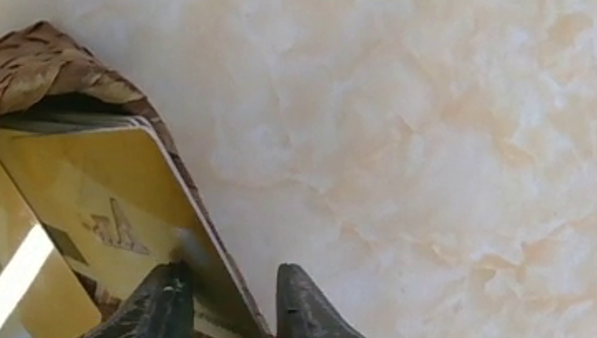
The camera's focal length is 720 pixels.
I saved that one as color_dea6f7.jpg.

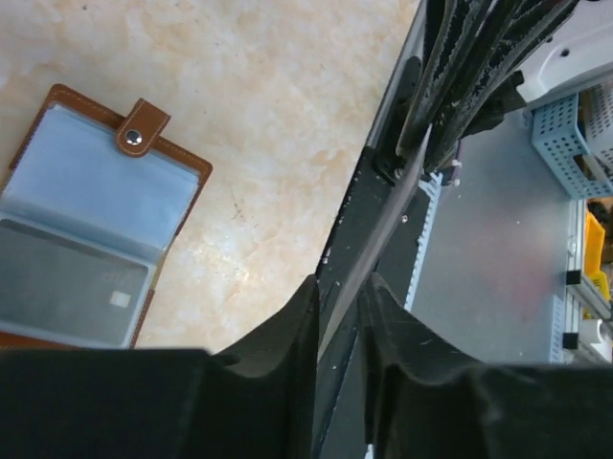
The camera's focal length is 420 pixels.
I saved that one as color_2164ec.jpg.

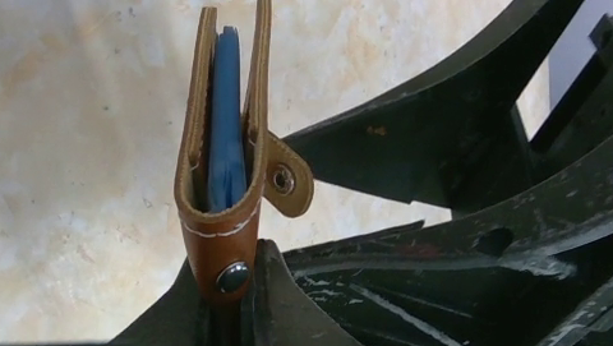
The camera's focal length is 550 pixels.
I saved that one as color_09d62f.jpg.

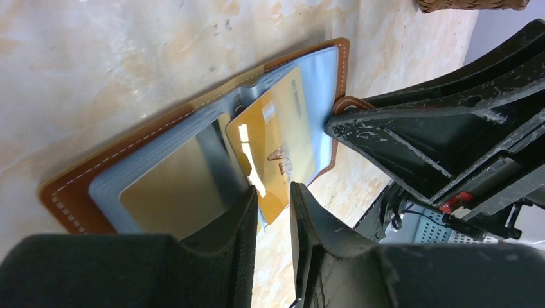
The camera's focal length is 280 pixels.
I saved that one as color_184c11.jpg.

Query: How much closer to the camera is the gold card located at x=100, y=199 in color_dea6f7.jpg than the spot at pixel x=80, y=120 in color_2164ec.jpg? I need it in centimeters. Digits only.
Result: 10.2
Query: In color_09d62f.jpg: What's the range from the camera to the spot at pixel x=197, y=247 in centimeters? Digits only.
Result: 9.0
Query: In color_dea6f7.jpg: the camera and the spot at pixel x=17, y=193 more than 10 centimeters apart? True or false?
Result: true
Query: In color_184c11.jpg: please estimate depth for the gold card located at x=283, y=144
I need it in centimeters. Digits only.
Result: 15.8
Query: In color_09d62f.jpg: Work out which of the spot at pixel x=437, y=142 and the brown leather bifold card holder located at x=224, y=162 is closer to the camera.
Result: brown leather bifold card holder located at x=224, y=162
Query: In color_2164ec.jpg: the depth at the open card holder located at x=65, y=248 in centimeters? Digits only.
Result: 26.3
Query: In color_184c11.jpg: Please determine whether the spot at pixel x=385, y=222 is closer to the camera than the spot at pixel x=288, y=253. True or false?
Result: false
